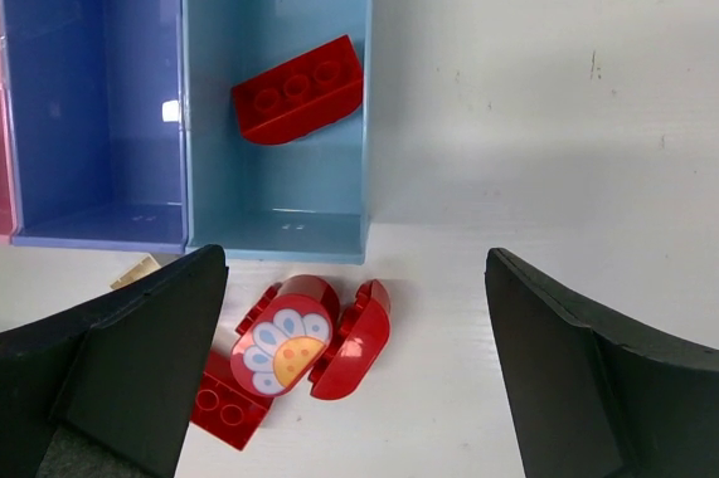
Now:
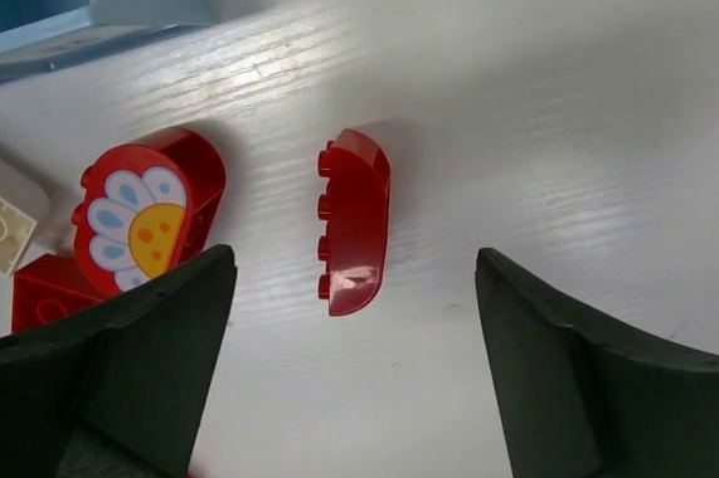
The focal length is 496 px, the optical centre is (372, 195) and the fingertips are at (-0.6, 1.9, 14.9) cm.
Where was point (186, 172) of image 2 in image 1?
[332, 321]
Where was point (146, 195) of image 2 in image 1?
[301, 329]
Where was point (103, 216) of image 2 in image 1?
[264, 335]
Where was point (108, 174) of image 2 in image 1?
[280, 309]
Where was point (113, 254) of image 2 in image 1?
[259, 360]
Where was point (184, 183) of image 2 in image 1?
[330, 327]
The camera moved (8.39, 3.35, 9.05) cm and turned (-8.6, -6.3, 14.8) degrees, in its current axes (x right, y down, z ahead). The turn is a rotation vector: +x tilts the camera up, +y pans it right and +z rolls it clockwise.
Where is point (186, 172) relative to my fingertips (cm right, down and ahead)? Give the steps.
In image 1: (332, 321)
Lens distortion: small
Without the rotation = (332, 321) rotated by (8.6, 6.3, -14.8) degrees = (410, 244)
Disparity in x = 410 - 186 = 224 px
Pixels from centre = 410 - 372 = 38 px
Depth = (focal length × move right - pixels from centre × move ahead) / disparity = (496 × 8.39 - 38 × 9.05) / 224 = (4161.44 - 343.9) / 224 = 3817.54 / 224 = 17.0 cm
Right of the camera = (x - centre x) × depth / focal length = (186 - 372) × 17.0 / 496 = -6.4 cm
Down from the camera = (y - centre y) × depth / focal length = (172 - 195) × 17.0 / 496 = -0.8 cm
Offset = (right, down, depth) - fingertips = (-6.4, -0.8, 17.0) - (-0.6, 1.9, 14.9) = (-5.8, -2.7, 2.1) cm
Between the fingers? no
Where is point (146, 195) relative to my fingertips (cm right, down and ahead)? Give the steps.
In image 1: (301, 329)
Lens distortion: small
Without the rotation = (301, 329) rotated by (8.6, 6.3, -14.8) degrees = (383, 258)
Disparity in x = 383 - 146 = 237 px
Pixels from centre = 383 - 372 = 11 px
Depth = (focal length × move right - pixels from centre × move ahead) / disparity = (496 × 8.39 - 11 × 9.05) / 237 = (4161.44 - 99.55) / 237 = 4061.89 / 237 = 17.1 cm
Right of the camera = (x - centre x) × depth / focal length = (146 - 372) × 17.1 / 496 = -7.8 cm
Down from the camera = (y - centre y) × depth / focal length = (195 - 195) × 17.1 / 496 = 0.0 cm
Offset = (right, down, depth) - fingertips = (-7.8, 0.0, 17.1) - (-0.6, 1.9, 14.9) = (-7.2, -1.9, 2.2) cm
Between the fingers? no
